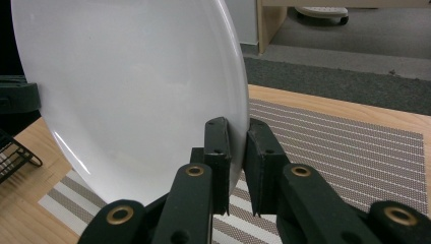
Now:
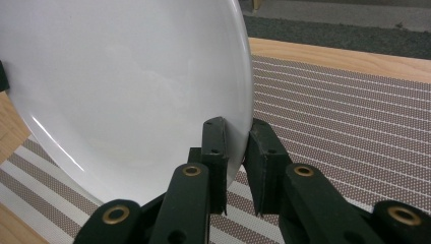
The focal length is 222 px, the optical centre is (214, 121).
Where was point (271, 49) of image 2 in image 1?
[282, 97]
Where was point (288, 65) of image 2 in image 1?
[296, 111]
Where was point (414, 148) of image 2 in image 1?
[400, 183]
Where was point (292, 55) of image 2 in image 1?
[299, 103]
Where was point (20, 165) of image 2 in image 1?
[72, 186]
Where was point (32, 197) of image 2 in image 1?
[83, 214]
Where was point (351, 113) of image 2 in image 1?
[349, 153]
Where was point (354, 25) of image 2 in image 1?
[351, 70]
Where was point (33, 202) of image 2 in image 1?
[85, 218]
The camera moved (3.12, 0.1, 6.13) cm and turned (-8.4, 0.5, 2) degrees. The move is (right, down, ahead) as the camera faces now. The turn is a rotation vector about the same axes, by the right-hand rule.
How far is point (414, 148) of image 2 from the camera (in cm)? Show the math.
Match in image 1: (400, 183)
Lens distortion: small
With the camera's turn undone = (400, 183) rotated by (8.4, -0.5, -2) degrees = (393, 143)
Disparity in x = 393 - 414 = -21 px
Pixels from centre = 393 - 214 = 179 px
Depth = (focal length × move right - pixels from centre × move ahead) / disparity = (222 × 3.12 - 179 × 6.13) / (-21) = (692.64 - 1097.27) / (-21) = -404.63 / (-21) = 19.3 cm
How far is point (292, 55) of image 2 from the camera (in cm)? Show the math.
Match in image 1: (299, 103)
Lens distortion: small
With the camera's turn undone = (299, 103) rotated by (8.4, -0.5, -2) degrees = (298, 67)
Disparity in y = 67 - 55 = 12 px
Pixels from centre = 67 - 121 = -54 px
Depth = (focal length × move down - pixels from centre × move ahead) / disparity = (222 × 0.1 - (-54) × 6.13) / 12 = (22.2 - (-331.02)) / 12 = 353.22 / 12 = 29.4 cm
